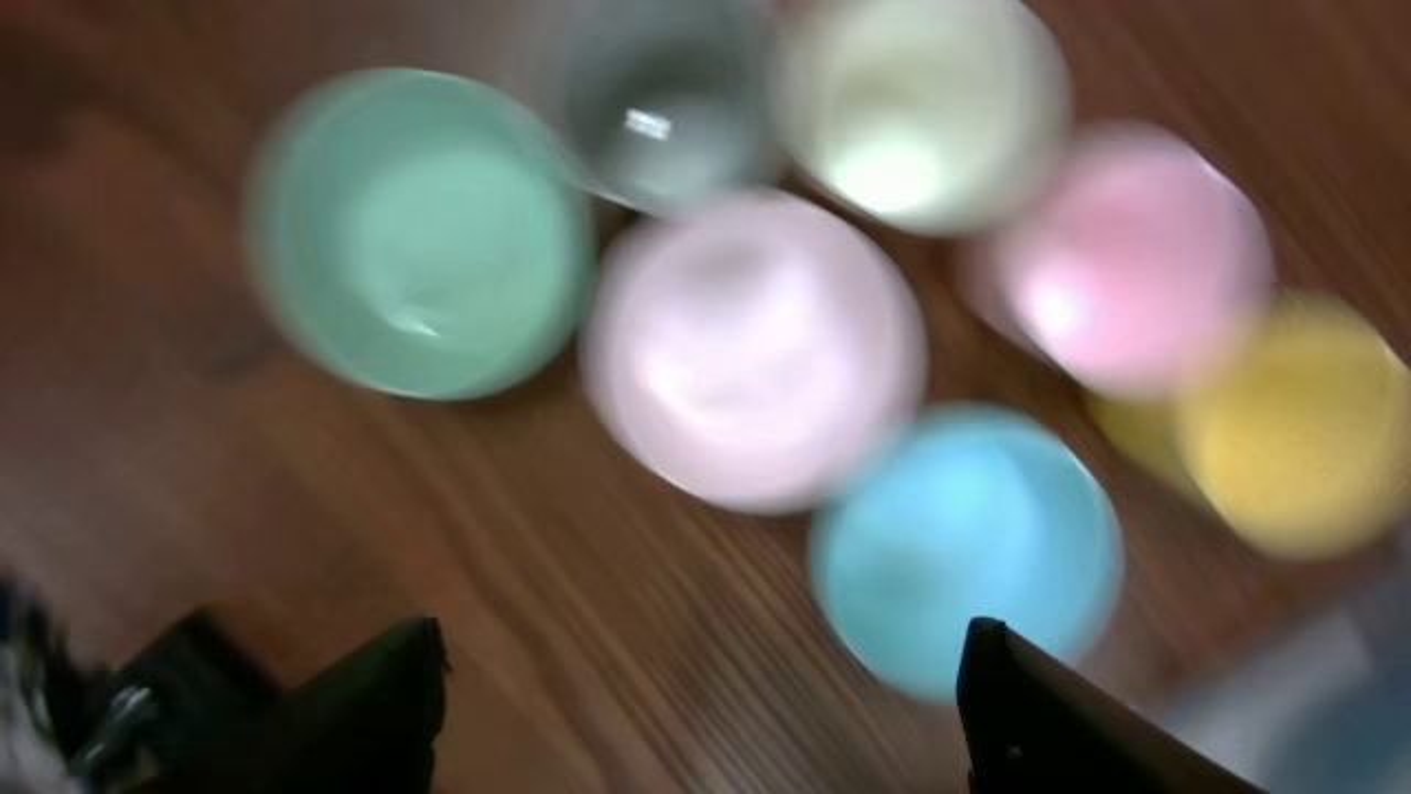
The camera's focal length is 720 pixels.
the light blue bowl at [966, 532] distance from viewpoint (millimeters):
333
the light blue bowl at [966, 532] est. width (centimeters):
12.0
